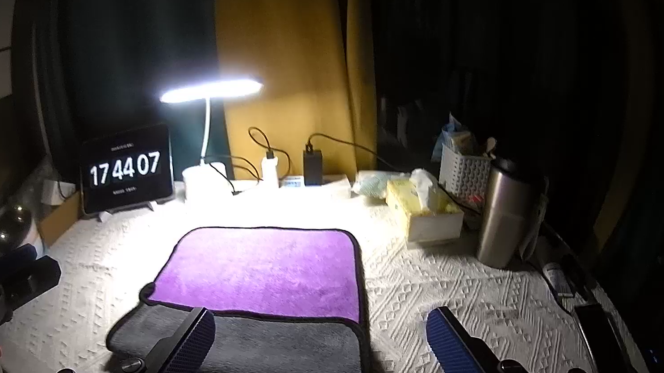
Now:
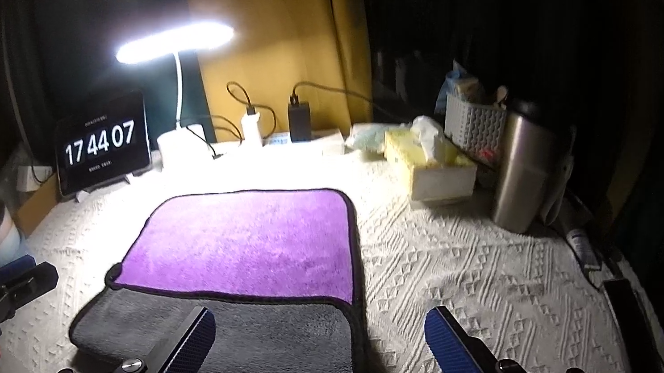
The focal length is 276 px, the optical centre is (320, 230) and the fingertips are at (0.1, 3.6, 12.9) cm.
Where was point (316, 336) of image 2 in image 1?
[331, 346]
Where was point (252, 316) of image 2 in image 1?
[278, 331]
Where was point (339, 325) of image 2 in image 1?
[349, 339]
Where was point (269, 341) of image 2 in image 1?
[293, 350]
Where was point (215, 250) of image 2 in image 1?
[242, 277]
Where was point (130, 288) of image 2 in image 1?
[165, 305]
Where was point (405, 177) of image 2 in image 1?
[403, 222]
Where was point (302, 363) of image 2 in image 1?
[321, 366]
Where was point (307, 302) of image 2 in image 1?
[323, 321]
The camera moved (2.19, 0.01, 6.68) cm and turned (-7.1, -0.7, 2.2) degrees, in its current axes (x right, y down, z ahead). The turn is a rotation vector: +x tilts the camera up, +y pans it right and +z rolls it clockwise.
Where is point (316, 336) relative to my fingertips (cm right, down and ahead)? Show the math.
Same point in image 1: (331, 346)
Lens distortion: too large to triangulate
Depth by eye ≈ 21.3 cm
Right of the camera ≈ -0.4 cm
Down from the camera ≈ 8.7 cm
Offset = (right, down, depth) - fingertips = (-0.4, 8.7, 21.3) - (0.1, 3.6, 12.9) = (-0.5, 5.1, 8.4) cm
Between the fingers? no
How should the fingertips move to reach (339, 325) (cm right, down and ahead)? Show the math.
Same point in image 1: (349, 339)
Lens distortion: too large to triangulate
Depth by eye ≈ 21.9 cm
Right of the camera ≈ 1.6 cm
Down from the camera ≈ 7.9 cm
Offset = (right, down, depth) - fingertips = (1.6, 7.9, 21.9) - (0.1, 3.6, 12.9) = (1.5, 4.3, 9.0) cm
Between the fingers? no
